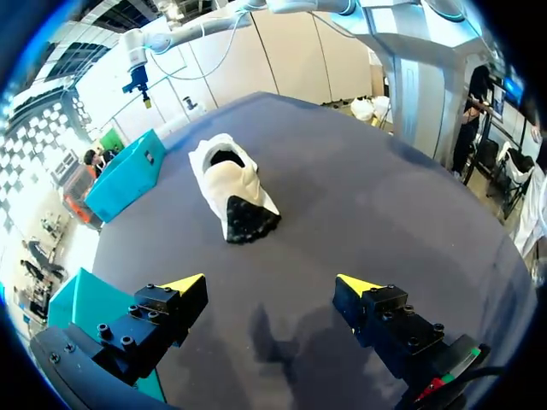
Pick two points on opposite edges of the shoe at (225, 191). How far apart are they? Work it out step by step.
Physical size ≈ 7.5 cm
Edges: (207, 200), (257, 177)
Size in pixels = √((257 − 207)² + (200 − 177)²) = 55 px
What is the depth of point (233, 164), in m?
0.209
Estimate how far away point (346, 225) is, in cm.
24.1
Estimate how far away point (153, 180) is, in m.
0.510
